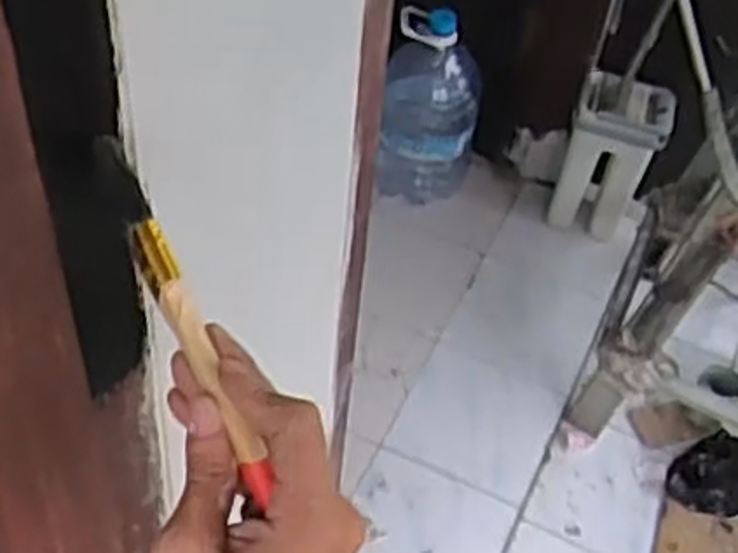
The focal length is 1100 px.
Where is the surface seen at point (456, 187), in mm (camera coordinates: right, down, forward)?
(188, -192, 2379)

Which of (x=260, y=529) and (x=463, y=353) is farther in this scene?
(x=463, y=353)

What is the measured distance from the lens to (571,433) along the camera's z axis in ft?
7.051

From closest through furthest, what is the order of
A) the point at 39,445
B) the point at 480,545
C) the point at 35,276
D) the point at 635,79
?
the point at 35,276 < the point at 39,445 < the point at 480,545 < the point at 635,79

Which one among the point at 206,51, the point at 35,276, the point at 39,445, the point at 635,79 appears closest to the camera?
the point at 35,276

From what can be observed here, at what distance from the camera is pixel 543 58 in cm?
236.4

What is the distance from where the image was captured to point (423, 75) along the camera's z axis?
7.452ft

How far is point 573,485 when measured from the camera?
2.090 meters

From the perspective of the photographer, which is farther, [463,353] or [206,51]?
[463,353]

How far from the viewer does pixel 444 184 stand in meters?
2.383

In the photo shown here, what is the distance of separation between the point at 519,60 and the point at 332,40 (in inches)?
70.61

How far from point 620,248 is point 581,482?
51.4 cm

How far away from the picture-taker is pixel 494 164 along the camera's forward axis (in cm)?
246.5

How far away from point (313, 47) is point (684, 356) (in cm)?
181.8

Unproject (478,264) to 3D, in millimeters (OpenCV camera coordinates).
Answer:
(232, -26, 2336)

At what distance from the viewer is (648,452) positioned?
210.0 centimetres

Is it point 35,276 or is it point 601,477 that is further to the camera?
point 601,477

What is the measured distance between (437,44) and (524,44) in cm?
25.0

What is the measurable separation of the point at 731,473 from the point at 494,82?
0.984 meters

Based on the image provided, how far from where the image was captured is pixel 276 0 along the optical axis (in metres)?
0.668

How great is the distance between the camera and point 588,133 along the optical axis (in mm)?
2326

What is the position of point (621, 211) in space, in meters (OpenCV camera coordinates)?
(0.529, -0.135, 2.312)

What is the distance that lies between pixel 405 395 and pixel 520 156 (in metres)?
0.659
